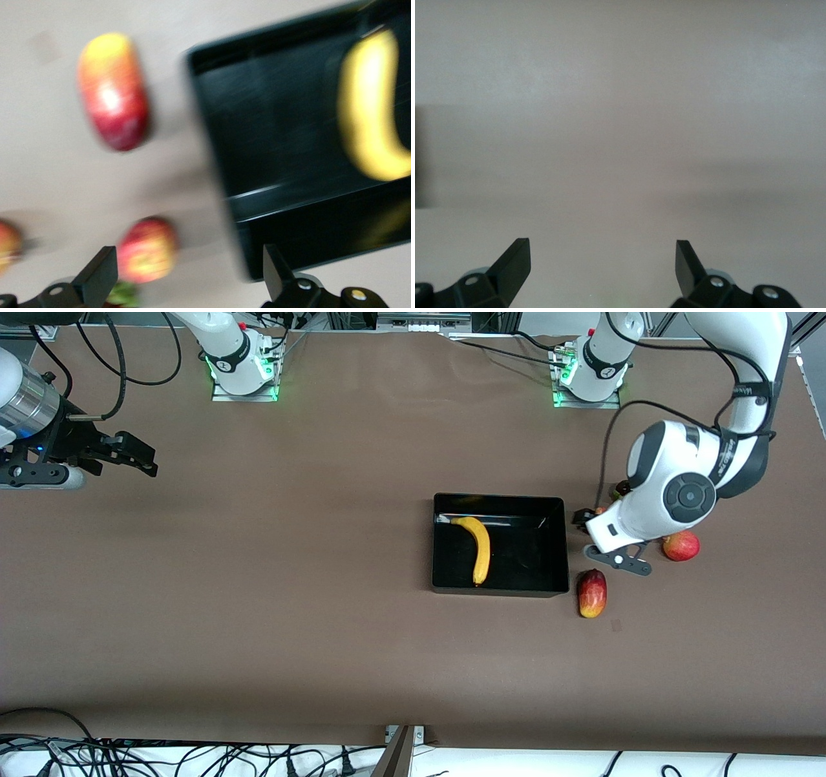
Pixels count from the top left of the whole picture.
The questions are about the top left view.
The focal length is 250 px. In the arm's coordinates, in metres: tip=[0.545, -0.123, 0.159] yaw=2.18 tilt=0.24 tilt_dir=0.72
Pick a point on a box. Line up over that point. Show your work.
Box: pixel (282, 205)
Going straight down, the gripper lands at: (195, 163)
Gap right in the picture ≈ 0.120 m
Gap up in the picture ≈ -0.066 m
Picture right, in the arm's axes = (cos(yaw), sin(yaw)) = (cos(2.18), sin(2.18)) = (-0.572, 0.820)
Picture up, in the arm's axes = (-sin(yaw), cos(yaw)) = (-0.820, -0.572)
Move = gap right × picture right + gap up × picture up = 0.120 × (-0.572, 0.820) + (-0.066) × (-0.820, -0.572) = (-0.015, 0.136) m
New position = tip + move = (0.545, -0.123) + (-0.015, 0.136) = (0.530, 0.013) m
Length of the move = √((-0.015)² + 0.136²) = 0.137 m
Lined up to begin with (within 0.02 m)? 0.137 ≥ 0.02, so no
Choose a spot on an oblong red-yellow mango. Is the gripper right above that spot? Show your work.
Oblong red-yellow mango: pixel (112, 90)
Going straight down, the gripper lands at: (195, 163)
Gap right in the picture ≈ -0.074 m
Gap up in the picture ≈ 0.098 m
Picture right, in the arm's axes = (cos(yaw), sin(yaw)) = (cos(2.18), sin(2.18)) = (-0.572, 0.820)
Picture up, in the arm's axes = (-sin(yaw), cos(yaw)) = (-0.820, -0.572)
Move = gap right × picture right + gap up × picture up = -0.074 × (-0.572, 0.820) + 0.098 × (-0.820, -0.572) = (-0.038, -0.117) m
New position = tip + move = (0.545, -0.123) + (-0.038, -0.117) = (0.507, -0.240) m
Length of the move = √((-0.038)² + (-0.117)²) = 0.123 m
Lined up (within 0.02 m)? 0.123 ≥ 0.02, so no
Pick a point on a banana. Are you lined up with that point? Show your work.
Banana: pixel (372, 115)
Going straight down, the gripper lands at: (195, 163)
Gap right in the picture ≈ 0.206 m
Gap up in the picture ≈ 0.061 m
Picture right, in the arm's axes = (cos(yaw), sin(yaw)) = (cos(2.18), sin(2.18)) = (-0.572, 0.820)
Picture up, in the arm's axes = (-sin(yaw), cos(yaw)) = (-0.820, -0.572)
Move = gap right × picture right + gap up × picture up = 0.206 × (-0.572, 0.820) + 0.061 × (-0.820, -0.572) = (-0.168, 0.134) m
New position = tip + move = (0.545, -0.123) + (-0.168, 0.134) = (0.377, 0.011) m
Length of the move = √((-0.168)² + 0.134²) = 0.215 m
Lined up (within 0.02 m)? 0.215 ≥ 0.02, so no
